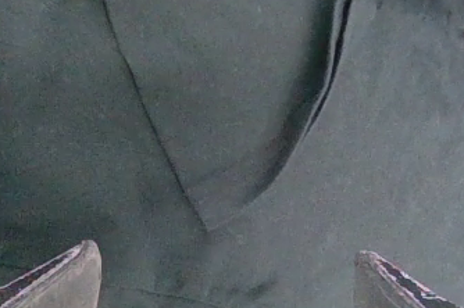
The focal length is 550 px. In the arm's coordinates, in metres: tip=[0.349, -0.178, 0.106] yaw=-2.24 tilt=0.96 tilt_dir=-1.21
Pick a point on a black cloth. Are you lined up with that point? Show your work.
Black cloth: pixel (200, 67)
Where the gripper would land if lowered vertically: (118, 225)
Offset right in the image ≈ 0.042 m
Offset up in the image ≈ 0.064 m
Image right, in the arm's axes = (cos(yaw), sin(yaw)) = (cos(-2.24), sin(-2.24)) = (-0.620, -0.784)
Image up, in the arm's axes = (-sin(yaw), cos(yaw)) = (0.784, -0.620)
Move = offset right × image right + offset up × image up = 0.042 × (-0.620, -0.784) + 0.064 × (0.784, -0.620) = (0.024, -0.073) m
Goal = tip + move = (0.349, -0.178) + (0.024, -0.073) = (0.373, -0.251) m
Length of the move = √(0.024² + (-0.073)²) = 0.077 m
Lined up (within 0.02 m)? 0.077 ≥ 0.02, so no
